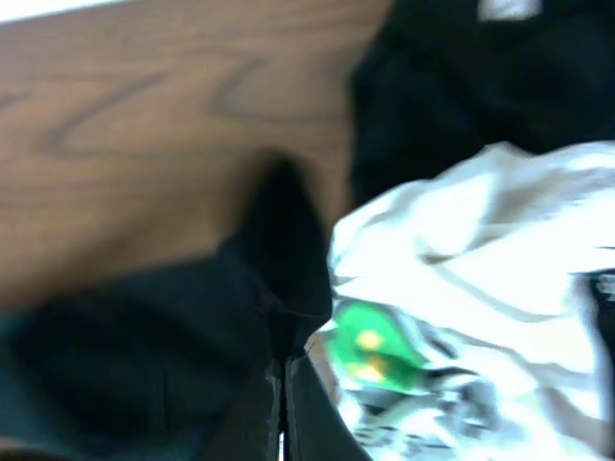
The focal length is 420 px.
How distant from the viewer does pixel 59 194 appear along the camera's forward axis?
303 mm

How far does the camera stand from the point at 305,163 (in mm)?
290

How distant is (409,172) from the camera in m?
0.25

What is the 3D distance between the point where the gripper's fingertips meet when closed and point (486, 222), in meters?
0.14

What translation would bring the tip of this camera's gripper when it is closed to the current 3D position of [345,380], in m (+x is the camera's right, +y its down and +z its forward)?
(0.027, 0.053, 0.148)

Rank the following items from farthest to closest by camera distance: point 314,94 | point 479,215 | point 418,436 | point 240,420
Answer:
point 314,94 > point 418,436 > point 479,215 > point 240,420

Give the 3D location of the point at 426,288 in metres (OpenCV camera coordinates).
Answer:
(0.059, 0.029, 0.210)

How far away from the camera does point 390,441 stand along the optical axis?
0.780ft

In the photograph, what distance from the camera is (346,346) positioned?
0.761 ft

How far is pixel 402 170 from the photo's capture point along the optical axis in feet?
0.83

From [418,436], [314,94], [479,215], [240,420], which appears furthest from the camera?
[314,94]

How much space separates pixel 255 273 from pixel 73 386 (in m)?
0.16

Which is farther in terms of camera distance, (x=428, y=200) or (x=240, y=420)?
(x=428, y=200)

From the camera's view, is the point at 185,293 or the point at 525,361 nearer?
the point at 525,361

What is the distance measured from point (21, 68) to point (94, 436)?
0.939 feet

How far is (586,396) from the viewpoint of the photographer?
0.21 metres

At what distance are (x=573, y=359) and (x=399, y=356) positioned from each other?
0.09 m

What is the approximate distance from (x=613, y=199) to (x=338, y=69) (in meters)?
0.18

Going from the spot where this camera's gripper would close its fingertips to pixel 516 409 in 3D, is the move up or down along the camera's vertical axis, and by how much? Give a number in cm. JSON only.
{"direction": "down", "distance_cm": 5.4}

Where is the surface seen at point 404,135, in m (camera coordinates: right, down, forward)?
(0.058, -0.057, 0.253)

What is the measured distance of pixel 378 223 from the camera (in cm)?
21.3

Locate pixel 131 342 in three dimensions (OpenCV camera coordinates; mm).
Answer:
(-127, 81, 291)

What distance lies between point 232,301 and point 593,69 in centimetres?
26.7

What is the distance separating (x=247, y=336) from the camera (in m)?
0.28

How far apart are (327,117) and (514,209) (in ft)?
0.48

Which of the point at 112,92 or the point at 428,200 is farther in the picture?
the point at 112,92

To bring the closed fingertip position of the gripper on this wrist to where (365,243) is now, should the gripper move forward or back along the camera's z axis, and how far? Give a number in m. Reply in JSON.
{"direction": "forward", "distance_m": 0.123}
